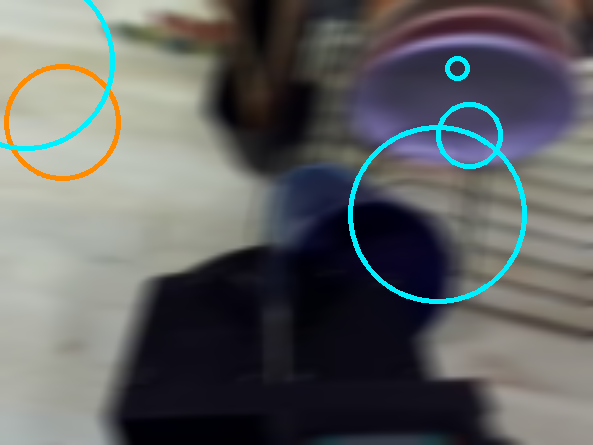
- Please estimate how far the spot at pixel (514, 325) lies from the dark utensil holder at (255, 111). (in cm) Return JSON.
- {"value_cm": 30.8}
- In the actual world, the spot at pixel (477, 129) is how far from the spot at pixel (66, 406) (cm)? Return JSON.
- {"value_cm": 44.8}
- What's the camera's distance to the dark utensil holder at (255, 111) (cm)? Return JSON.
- {"value_cm": 38.0}
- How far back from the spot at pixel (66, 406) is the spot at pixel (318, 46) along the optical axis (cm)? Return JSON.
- {"value_cm": 11.1}
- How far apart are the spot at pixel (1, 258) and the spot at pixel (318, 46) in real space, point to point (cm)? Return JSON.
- {"value_cm": 39.5}
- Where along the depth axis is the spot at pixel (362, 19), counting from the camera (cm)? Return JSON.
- {"value_cm": 49.3}
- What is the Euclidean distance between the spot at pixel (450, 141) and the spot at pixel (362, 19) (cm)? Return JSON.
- {"value_cm": 17.0}
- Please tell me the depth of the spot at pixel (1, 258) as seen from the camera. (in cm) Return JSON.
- {"value_cm": 42.3}
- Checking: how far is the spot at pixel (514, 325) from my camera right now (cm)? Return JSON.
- {"value_cm": 43.3}
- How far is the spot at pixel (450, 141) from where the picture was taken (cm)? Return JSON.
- {"value_cm": 44.3}
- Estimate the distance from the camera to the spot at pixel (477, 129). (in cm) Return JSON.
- {"value_cm": 42.6}
